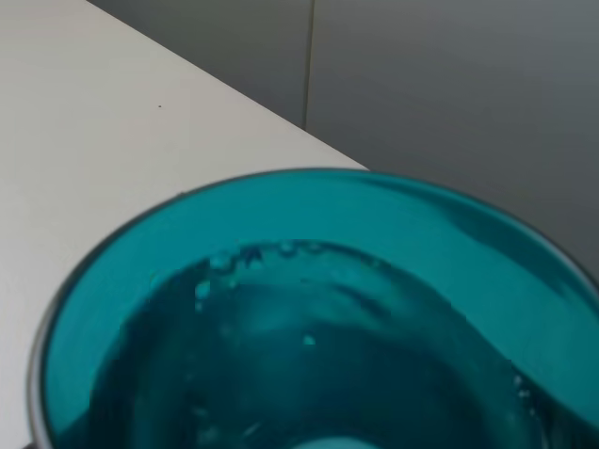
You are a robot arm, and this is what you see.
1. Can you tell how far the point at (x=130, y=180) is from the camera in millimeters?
267
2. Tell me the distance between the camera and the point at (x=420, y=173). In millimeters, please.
415
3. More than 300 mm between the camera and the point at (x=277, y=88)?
yes
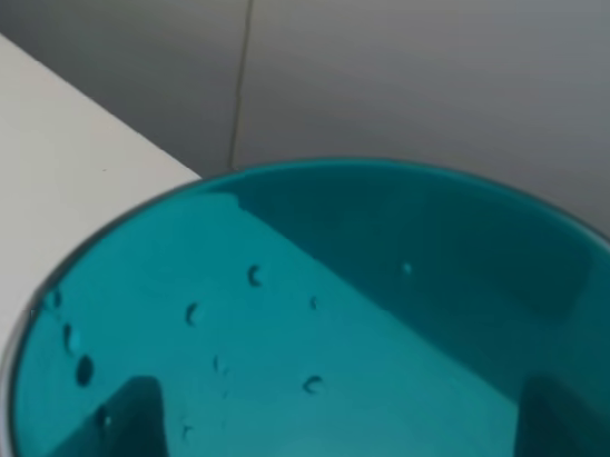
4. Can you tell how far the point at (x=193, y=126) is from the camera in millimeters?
559
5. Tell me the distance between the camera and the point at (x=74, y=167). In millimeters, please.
399
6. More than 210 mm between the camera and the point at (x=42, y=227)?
yes
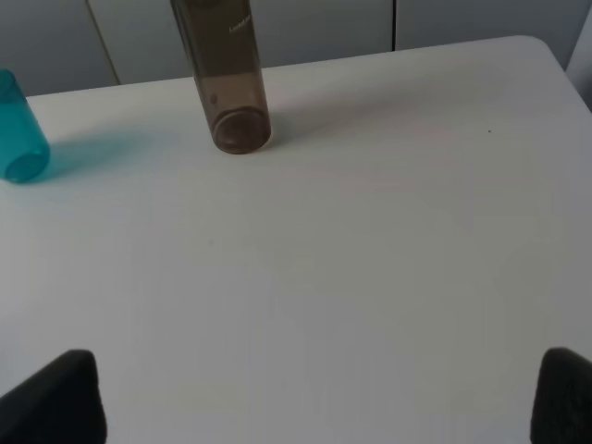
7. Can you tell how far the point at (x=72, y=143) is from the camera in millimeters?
540
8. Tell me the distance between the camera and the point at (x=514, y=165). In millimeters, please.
451
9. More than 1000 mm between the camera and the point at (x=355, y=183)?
no
